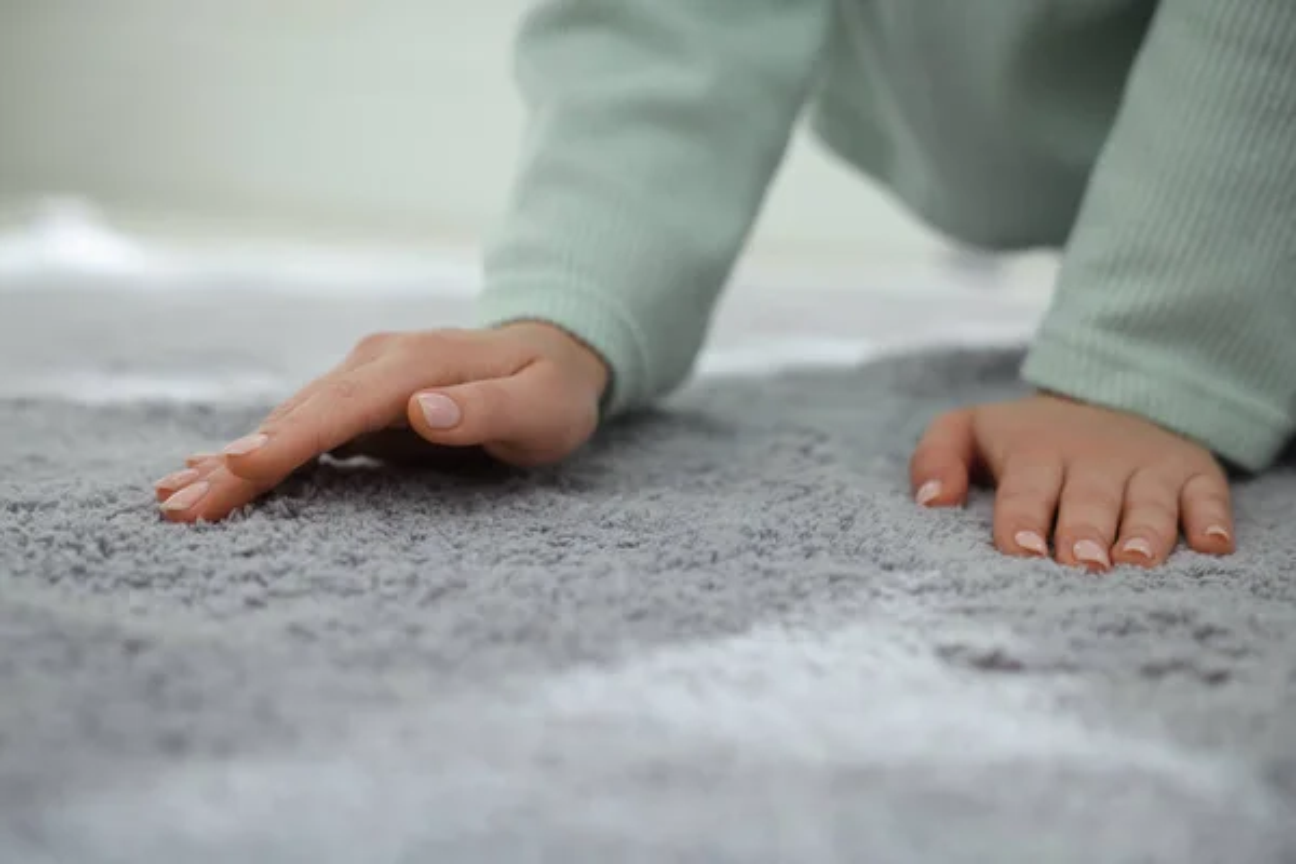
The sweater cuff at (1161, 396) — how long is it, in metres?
That's around 0.095 metres.
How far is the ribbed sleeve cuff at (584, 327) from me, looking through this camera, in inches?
Depth: 29.4 inches.
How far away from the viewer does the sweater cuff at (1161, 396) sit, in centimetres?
The sweater cuff at (1161, 396) sits about 71.4 centimetres away.
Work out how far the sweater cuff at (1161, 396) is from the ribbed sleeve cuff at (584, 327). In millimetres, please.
Estimated: 206 millimetres.
